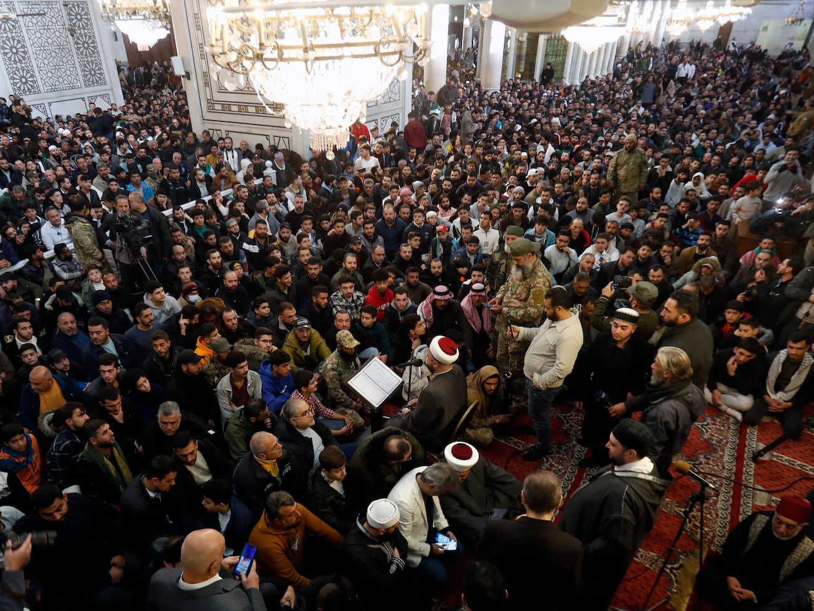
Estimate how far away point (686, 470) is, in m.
2.416
